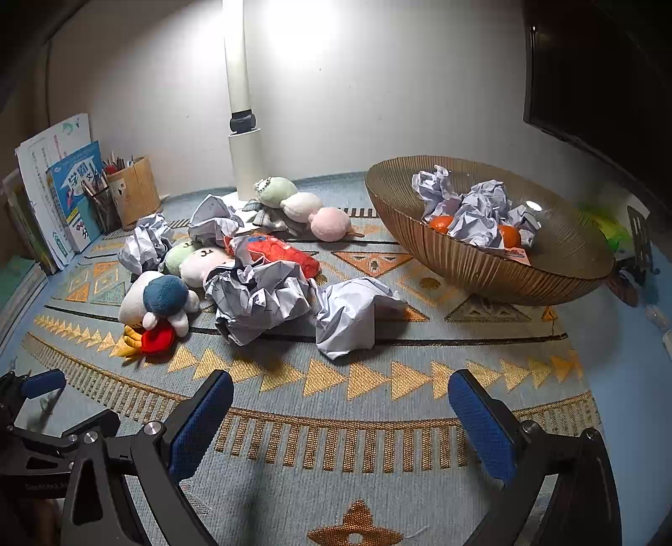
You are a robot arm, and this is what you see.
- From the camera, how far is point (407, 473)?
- 0.11m
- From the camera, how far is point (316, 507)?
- 0.10m
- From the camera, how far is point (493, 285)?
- 0.14m
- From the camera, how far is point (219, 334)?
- 0.18m
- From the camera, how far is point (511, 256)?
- 0.20m
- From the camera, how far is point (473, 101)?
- 0.26m
